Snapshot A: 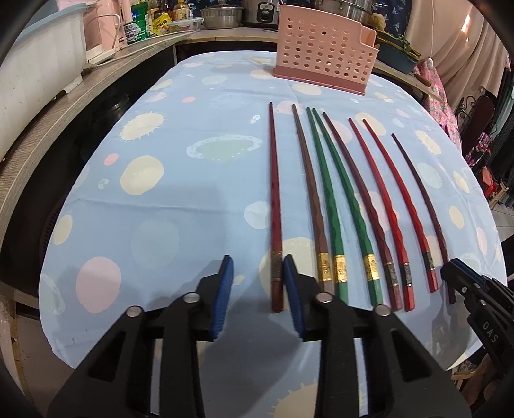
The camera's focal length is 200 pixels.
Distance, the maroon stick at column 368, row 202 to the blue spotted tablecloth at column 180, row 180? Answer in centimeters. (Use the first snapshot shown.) approximately 16.7 centimeters
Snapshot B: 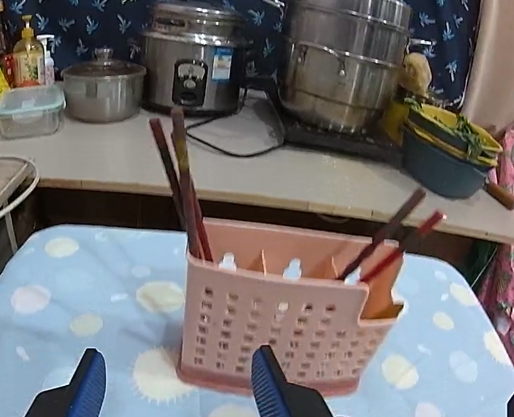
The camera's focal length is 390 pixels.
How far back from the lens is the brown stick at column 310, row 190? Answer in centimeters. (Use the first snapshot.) approximately 16.1 centimeters
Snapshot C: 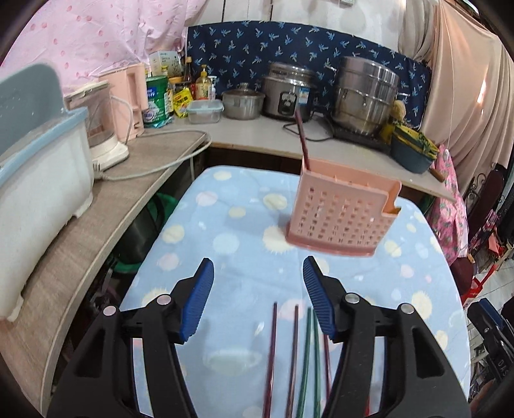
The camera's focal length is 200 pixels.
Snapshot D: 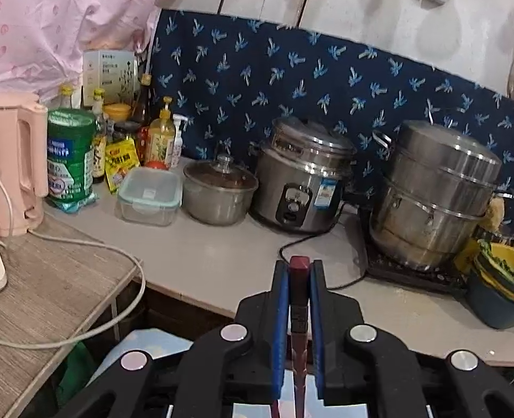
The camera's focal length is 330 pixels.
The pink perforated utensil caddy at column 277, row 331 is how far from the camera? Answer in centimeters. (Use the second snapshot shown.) approximately 29.8 centimeters
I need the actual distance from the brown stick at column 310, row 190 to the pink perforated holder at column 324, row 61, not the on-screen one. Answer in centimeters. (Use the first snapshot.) approximately 26.9 centimeters
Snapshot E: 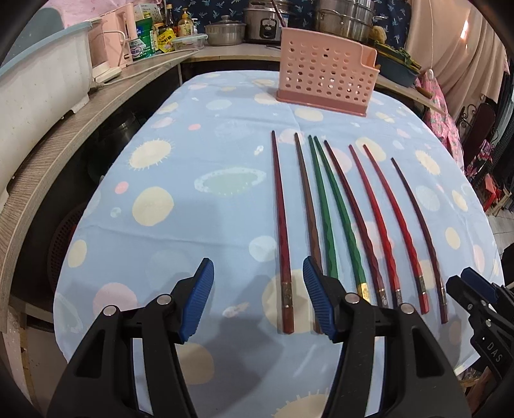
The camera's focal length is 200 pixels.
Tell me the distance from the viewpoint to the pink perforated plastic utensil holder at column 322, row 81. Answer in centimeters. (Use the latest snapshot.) approximately 28.1 centimeters
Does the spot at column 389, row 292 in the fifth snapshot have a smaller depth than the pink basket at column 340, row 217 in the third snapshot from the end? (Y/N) Y
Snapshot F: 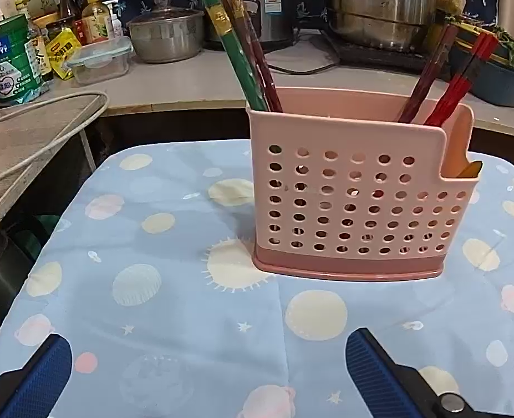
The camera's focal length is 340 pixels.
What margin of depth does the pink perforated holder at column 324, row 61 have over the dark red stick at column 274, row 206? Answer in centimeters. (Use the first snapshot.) approximately 10.8 centimeters
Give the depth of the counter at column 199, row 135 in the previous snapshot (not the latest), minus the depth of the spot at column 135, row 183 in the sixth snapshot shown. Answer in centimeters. -15.6 centimeters
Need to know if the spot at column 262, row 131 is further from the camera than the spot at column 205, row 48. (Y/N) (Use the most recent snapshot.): N
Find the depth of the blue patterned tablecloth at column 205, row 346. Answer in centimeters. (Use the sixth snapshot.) approximately 24.0 centimeters
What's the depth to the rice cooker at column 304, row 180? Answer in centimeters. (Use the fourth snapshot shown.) approximately 75.8 centimeters
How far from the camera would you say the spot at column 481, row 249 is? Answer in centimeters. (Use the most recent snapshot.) approximately 31.2 centimeters
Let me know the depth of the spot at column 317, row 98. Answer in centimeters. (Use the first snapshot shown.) approximately 25.9 centimeters
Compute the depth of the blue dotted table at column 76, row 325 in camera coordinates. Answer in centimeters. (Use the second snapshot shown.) approximately 36.1 centimeters
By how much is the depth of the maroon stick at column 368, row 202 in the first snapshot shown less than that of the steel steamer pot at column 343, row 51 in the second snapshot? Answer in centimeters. 55.1 centimeters
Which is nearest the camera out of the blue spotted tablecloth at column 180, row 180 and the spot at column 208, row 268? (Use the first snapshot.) the spot at column 208, row 268
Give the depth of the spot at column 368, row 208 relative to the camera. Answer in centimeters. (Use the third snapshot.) approximately 26.8 centimeters
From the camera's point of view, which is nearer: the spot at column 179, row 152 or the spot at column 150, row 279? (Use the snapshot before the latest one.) the spot at column 150, row 279
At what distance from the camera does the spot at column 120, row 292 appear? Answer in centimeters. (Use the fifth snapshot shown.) approximately 12.7 centimeters
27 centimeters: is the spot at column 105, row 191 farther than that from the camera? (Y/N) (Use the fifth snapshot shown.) N
